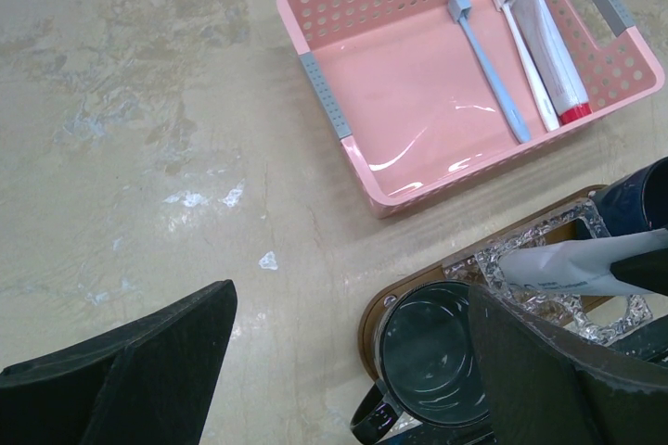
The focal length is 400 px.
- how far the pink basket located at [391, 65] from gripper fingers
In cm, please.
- 33.4 centimetres
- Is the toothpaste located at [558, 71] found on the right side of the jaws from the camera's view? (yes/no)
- Yes
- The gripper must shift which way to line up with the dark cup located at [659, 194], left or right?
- Right
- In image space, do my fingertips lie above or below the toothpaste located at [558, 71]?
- Below
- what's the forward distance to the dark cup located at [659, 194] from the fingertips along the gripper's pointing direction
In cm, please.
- 16.8 centimetres
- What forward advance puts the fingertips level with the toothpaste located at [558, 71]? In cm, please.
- 30.6 centimetres
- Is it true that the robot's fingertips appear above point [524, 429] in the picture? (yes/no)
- Yes
